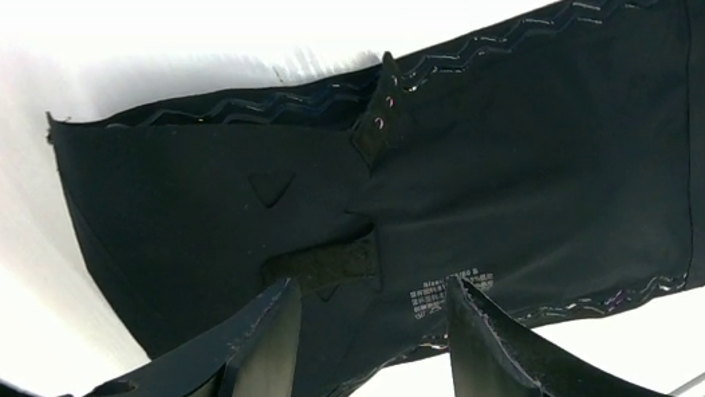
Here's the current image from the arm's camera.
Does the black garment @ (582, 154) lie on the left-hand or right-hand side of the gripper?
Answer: Right, I think.
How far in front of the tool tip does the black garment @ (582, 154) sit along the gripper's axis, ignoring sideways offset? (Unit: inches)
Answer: Something like 4.1 inches.
